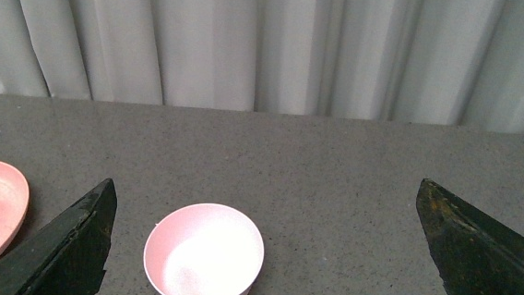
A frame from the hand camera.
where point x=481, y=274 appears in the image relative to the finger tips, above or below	below
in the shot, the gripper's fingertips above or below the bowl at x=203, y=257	above
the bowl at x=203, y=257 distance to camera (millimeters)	417
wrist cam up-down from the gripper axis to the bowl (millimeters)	289 down
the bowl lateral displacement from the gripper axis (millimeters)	38 to the left
